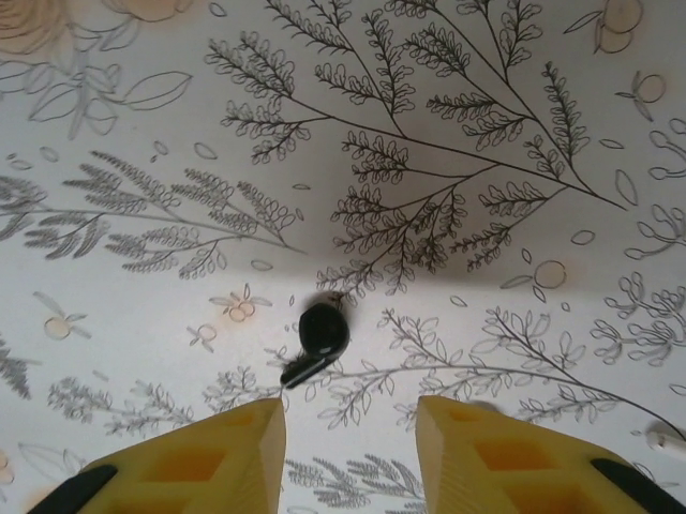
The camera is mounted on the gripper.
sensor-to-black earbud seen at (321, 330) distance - 12.6 cm.
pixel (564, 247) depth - 12.1 cm.
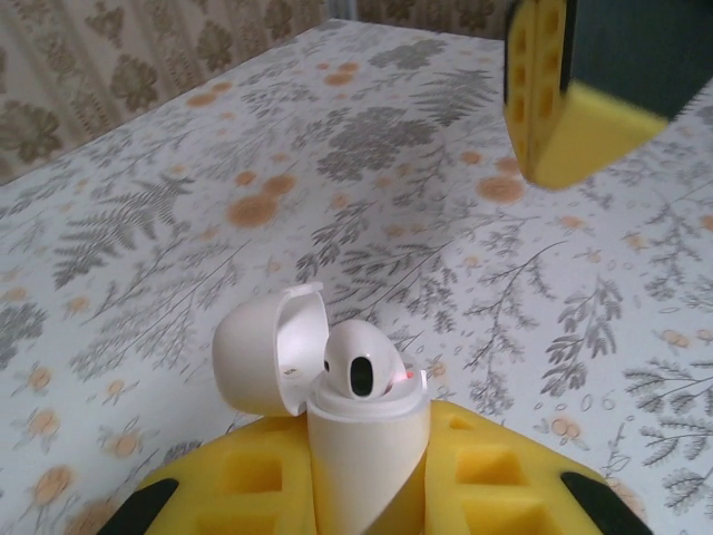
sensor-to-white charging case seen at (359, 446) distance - 6.4 cm.
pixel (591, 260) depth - 31.6 cm.
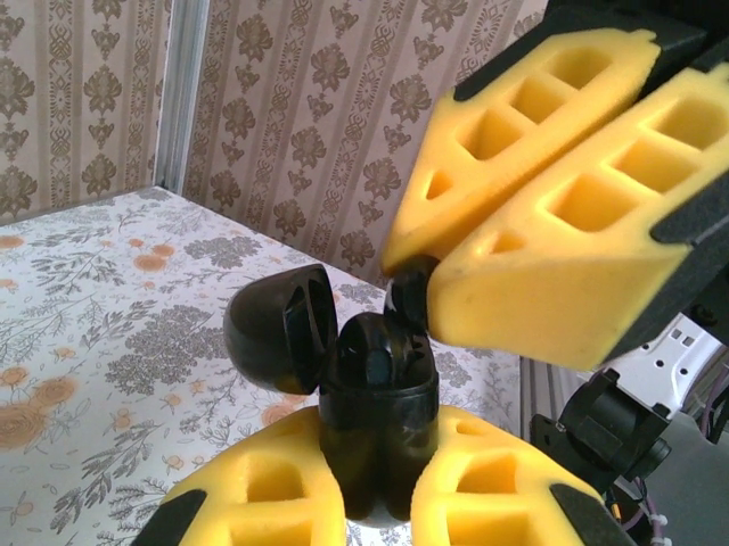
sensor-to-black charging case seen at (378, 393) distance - 6.6 cm.
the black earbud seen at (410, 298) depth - 8.0 cm.
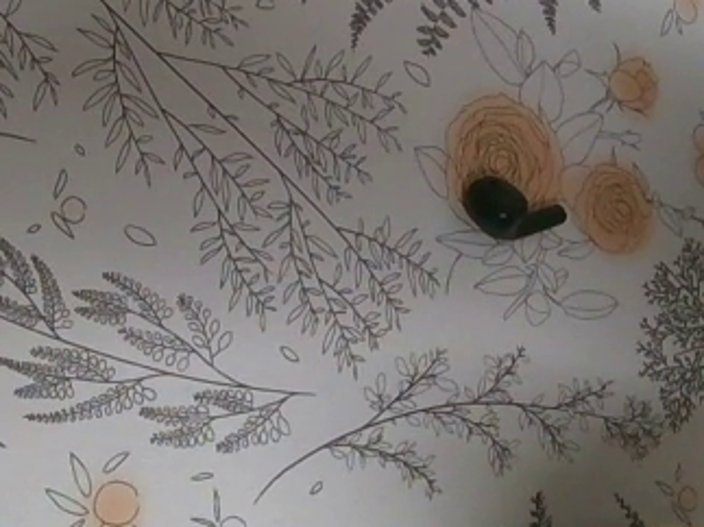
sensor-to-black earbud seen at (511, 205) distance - 23.6 cm.
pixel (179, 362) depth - 19.7 cm.
